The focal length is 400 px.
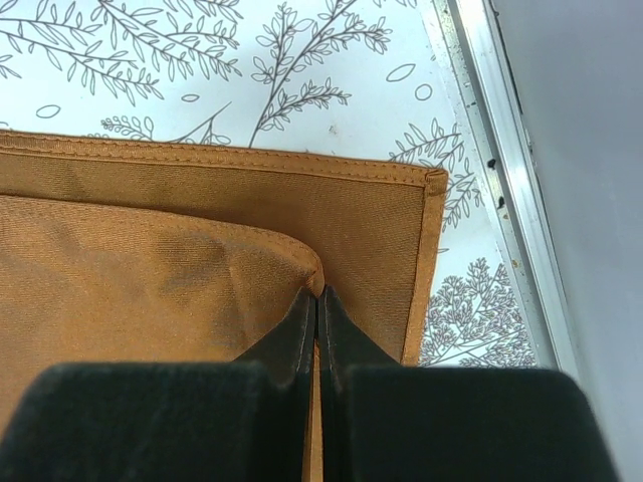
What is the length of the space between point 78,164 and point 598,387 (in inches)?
10.59

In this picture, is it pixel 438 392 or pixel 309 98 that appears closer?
pixel 438 392

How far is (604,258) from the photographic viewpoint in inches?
6.53

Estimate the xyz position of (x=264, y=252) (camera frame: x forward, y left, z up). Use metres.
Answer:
(0.153, 0.022, -0.003)

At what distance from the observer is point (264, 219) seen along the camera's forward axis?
15.4 centimetres

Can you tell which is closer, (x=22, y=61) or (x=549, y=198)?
(x=22, y=61)

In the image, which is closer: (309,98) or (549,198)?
(309,98)

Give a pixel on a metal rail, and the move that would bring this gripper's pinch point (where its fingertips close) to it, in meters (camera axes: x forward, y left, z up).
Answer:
(502, 151), offset (0.012, -0.076, 0.058)

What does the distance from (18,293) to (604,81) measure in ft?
0.73

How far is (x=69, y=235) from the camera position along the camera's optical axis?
14.4cm

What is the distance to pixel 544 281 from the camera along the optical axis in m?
0.19

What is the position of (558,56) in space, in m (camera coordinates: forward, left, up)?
(0.138, -0.084, 0.067)

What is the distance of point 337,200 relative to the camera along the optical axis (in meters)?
0.15

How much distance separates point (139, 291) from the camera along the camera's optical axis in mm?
155

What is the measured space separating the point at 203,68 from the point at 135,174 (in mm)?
45

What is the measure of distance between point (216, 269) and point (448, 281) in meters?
0.10

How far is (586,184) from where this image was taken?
0.509 feet

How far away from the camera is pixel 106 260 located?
14.9 centimetres
